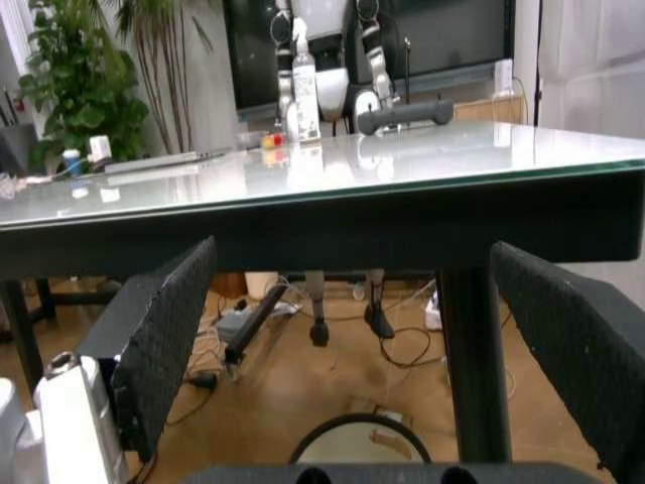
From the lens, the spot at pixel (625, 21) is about 1050 millimeters away.
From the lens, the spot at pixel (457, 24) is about 2061 millimeters away.
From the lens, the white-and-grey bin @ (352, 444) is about 589 millimeters away.
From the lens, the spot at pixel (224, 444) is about 1193 millimeters away.
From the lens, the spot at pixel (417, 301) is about 1873 millimeters away.
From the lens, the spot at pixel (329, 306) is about 1971 millimeters away.
